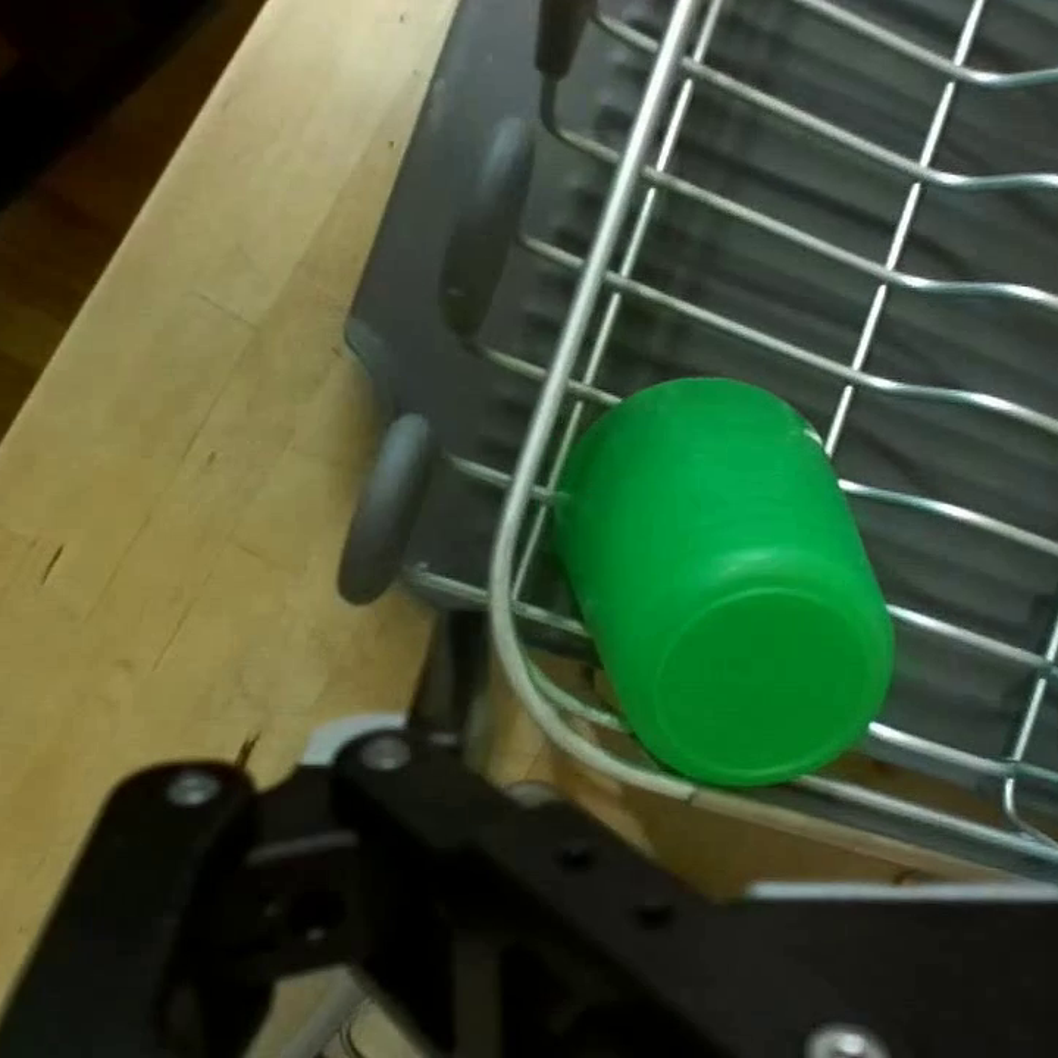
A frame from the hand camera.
> Does the light green cup near <710, 545> measure wider than 4 in across?
A: Yes B: No
B
